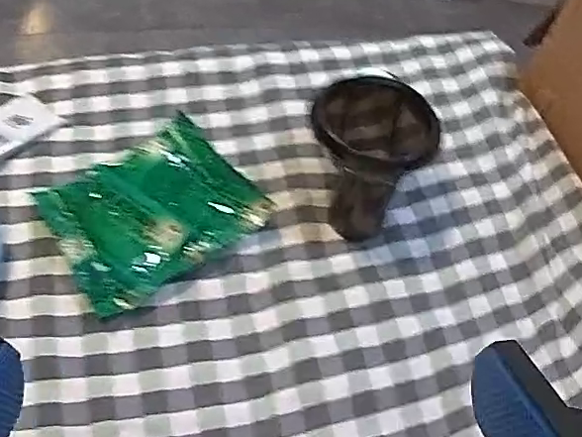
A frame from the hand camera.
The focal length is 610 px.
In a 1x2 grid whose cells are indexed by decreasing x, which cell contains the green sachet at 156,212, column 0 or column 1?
column 1
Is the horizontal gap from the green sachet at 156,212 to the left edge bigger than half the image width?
no
